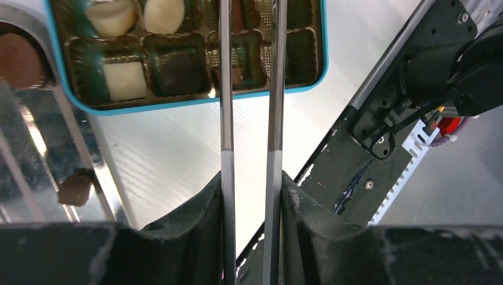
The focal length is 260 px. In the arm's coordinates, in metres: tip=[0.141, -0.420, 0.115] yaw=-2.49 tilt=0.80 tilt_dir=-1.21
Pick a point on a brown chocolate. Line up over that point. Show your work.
Brown chocolate: at (21, 67)
Going straight down, the gripper lands at: (223, 150)
Offset right in the picture: about -0.144 m
Offset up in the picture: about 0.068 m
Picture right, in the arm's axes = (cos(yaw), sin(yaw)) = (cos(-2.49), sin(-2.49)) = (-0.795, -0.606)
Picture up, in the arm's axes = (-sin(yaw), cos(yaw)) = (0.606, -0.795)
Move = offset right * picture right + offset up * picture up = -0.144 * (-0.795, -0.606) + 0.068 * (0.606, -0.795) = (0.156, 0.033) m
New position = tip + move = (0.141, -0.420) + (0.156, 0.033) = (0.297, -0.387) m
Distance to move = sqrt(0.156^2 + 0.033^2) = 0.159 m
Already lined up (within 0.02 m)? 0.159 >= 0.02, so no
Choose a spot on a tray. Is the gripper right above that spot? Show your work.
Tray: at (84, 50)
Going straight down, the gripper lands at: (223, 150)
Offset right in the picture: about -0.097 m
Offset up in the picture: about 0.077 m
Picture right, in the arm's axes = (cos(yaw), sin(yaw)) = (cos(-2.49), sin(-2.49)) = (-0.795, -0.606)
Picture up, in the arm's axes = (-sin(yaw), cos(yaw)) = (0.606, -0.795)
Move = offset right * picture right + offset up * picture up = -0.097 * (-0.795, -0.606) + 0.077 * (0.606, -0.795) = (0.124, -0.002) m
New position = tip + move = (0.141, -0.420) + (0.124, -0.002) = (0.265, -0.422) m
Distance to move = sqrt(0.124^2 + (-0.002)^2) = 0.124 m
Lined up (within 0.02 m)? 0.124 >= 0.02, so no
